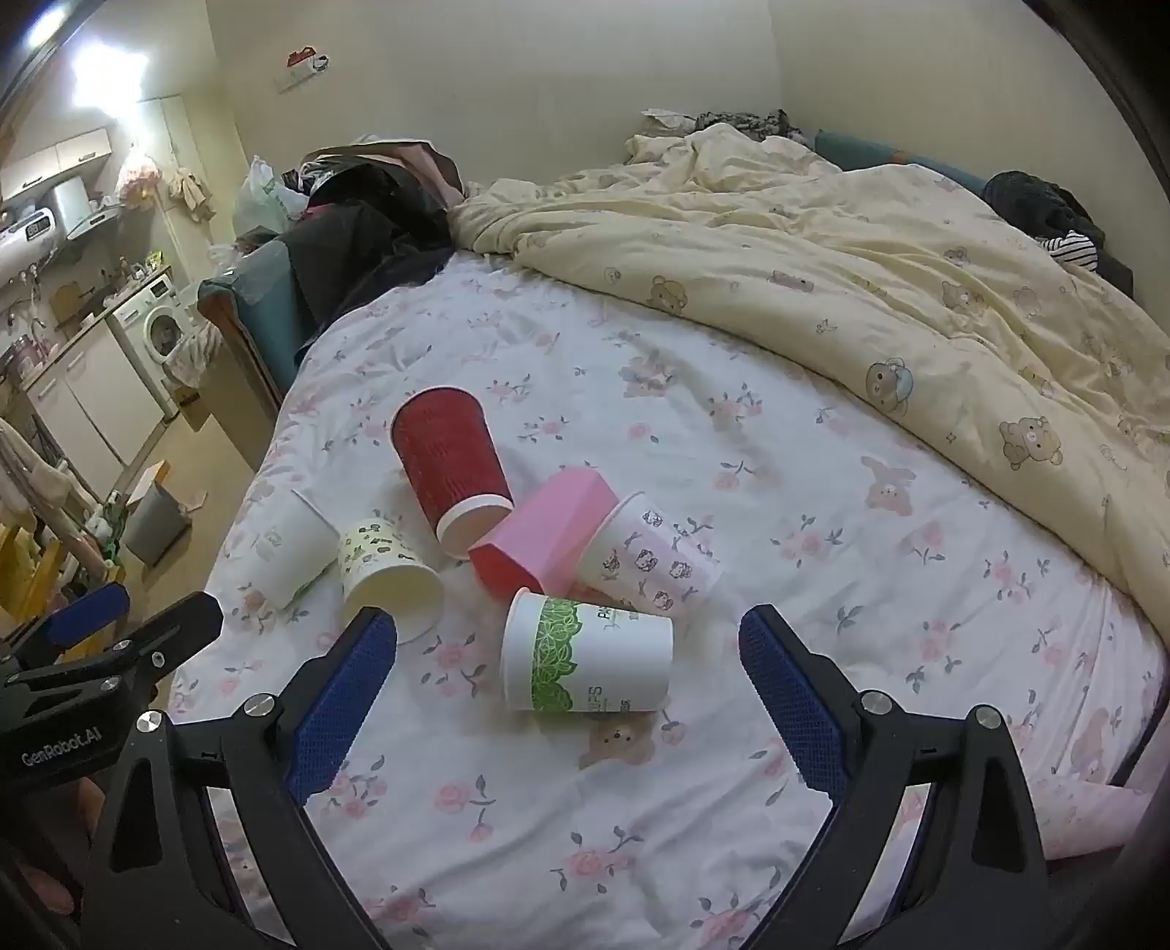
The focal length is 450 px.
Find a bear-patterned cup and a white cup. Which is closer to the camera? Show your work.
Bear-patterned cup: pixel (640, 559), depth ≈ 24.3 cm
White cup: pixel (570, 658), depth ≈ 20.3 cm
Depths: 20.3 < 24.3
Closer to the camera: white cup
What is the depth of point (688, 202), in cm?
70.7
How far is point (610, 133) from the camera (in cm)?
121.6
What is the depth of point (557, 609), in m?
0.222
